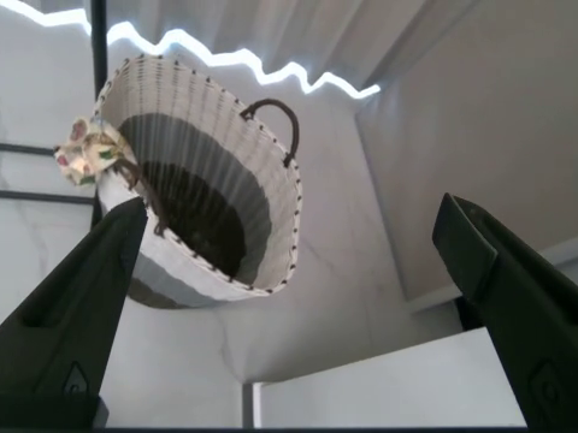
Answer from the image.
what is distance of the point at [222, 144] to the camera
89 centimeters

Depth to the point at [354, 247], please.
132 centimeters

Please identify which of the point at [37, 135] and the point at [361, 256] is nearest the camera.
The point at [37, 135]

Say which is more distant from the camera: the point at [382, 268] or the point at [347, 59].
The point at [347, 59]

What's the depth to the point at [365, 177]?
150 centimeters

Any idea how far the point at [361, 256] is from the point at [222, 144]?
65 centimeters

How far from the point at [354, 247] is the point at [382, 268]?
12 centimeters

